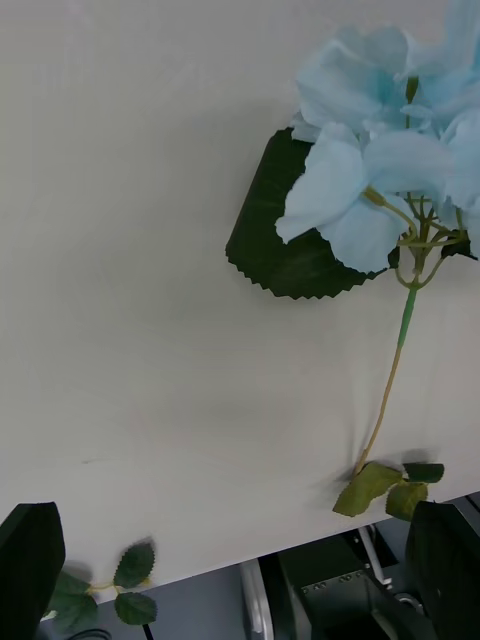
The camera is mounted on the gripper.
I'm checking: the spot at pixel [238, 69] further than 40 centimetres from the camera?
No
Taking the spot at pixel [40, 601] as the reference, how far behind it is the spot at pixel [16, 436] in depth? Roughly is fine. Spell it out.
Fifteen centimetres
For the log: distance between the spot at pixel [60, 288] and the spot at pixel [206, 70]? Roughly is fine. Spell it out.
Fourteen centimetres
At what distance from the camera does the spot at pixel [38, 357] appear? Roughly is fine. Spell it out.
Twenty-three centimetres
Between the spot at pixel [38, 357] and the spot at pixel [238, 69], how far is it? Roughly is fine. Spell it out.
Nineteen centimetres
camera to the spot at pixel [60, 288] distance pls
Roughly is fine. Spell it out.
Twenty-two centimetres
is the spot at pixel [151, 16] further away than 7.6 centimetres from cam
Yes
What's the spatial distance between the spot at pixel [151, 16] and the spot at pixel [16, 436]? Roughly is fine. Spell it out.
Twenty-five centimetres
